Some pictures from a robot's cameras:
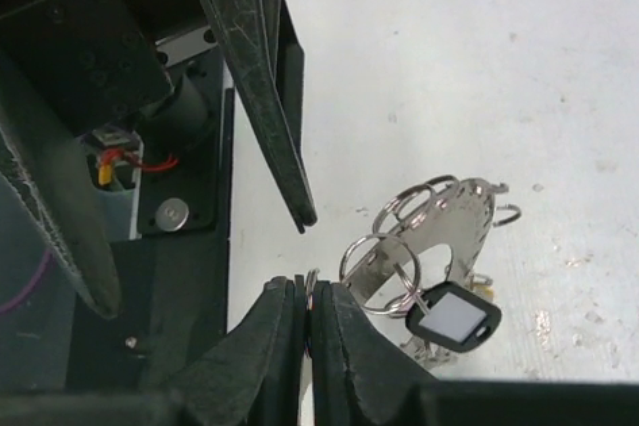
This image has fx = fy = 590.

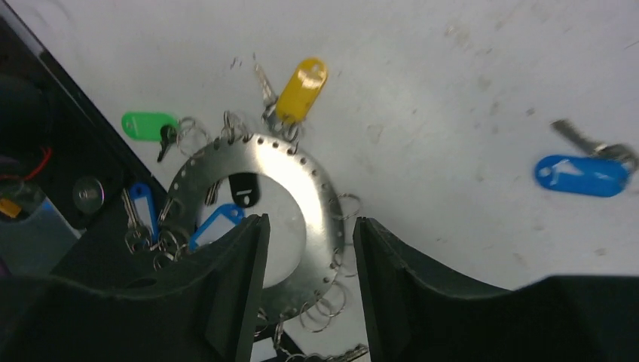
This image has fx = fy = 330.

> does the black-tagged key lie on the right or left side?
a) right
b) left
b
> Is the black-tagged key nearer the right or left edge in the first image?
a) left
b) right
b
